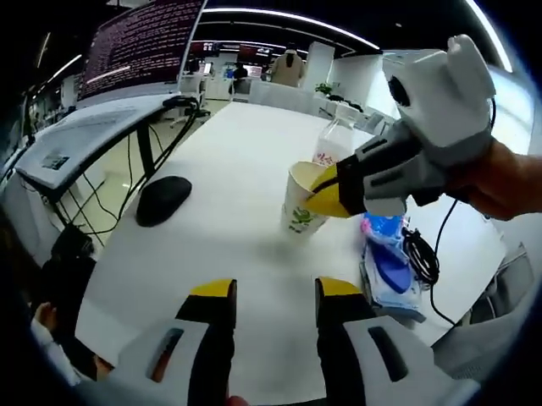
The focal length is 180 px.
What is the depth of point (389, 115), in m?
2.88
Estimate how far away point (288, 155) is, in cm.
44.9
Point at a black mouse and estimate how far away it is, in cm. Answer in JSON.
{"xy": [163, 196], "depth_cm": 21.4}
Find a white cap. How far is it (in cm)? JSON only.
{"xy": [345, 112], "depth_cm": 19.6}
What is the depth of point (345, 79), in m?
4.38
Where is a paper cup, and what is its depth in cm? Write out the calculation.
Pixel: (300, 222)
Endpoints: (304, 162), (304, 238)
Size in the image = 238 - 162 = 76 px
Actual size ~ 9.2 cm
Depth = focal length * actual size / size in the image = 180 * 9.2 / 76 = 21.8 cm
